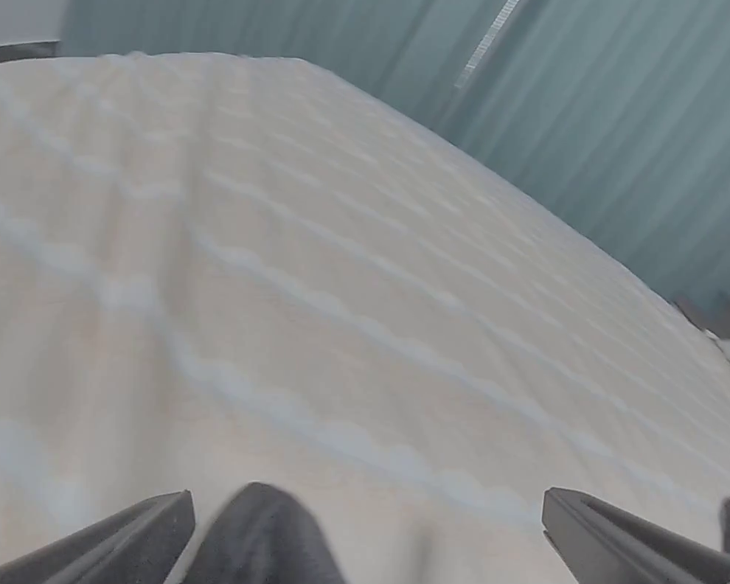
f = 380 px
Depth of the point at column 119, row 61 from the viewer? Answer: It's about 323 mm away.
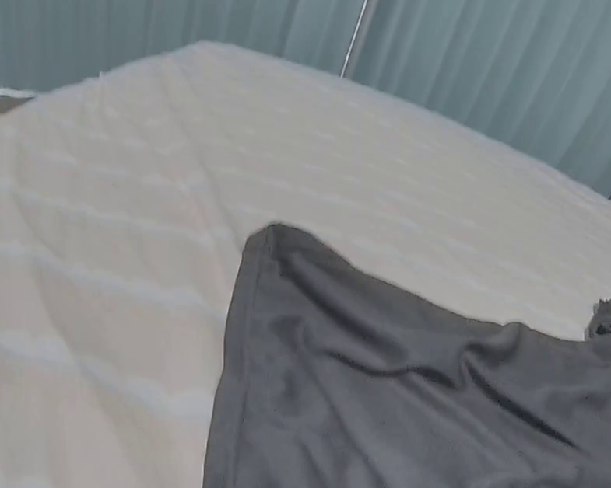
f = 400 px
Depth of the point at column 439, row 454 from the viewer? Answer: It's about 200 mm away.
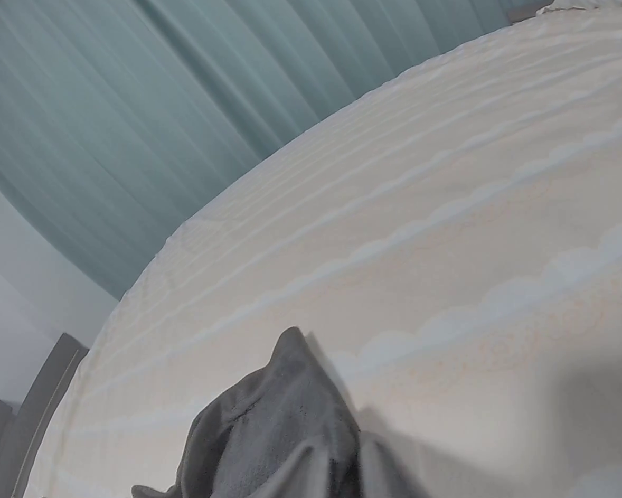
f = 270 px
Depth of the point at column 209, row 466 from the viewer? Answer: It's about 106 mm away.
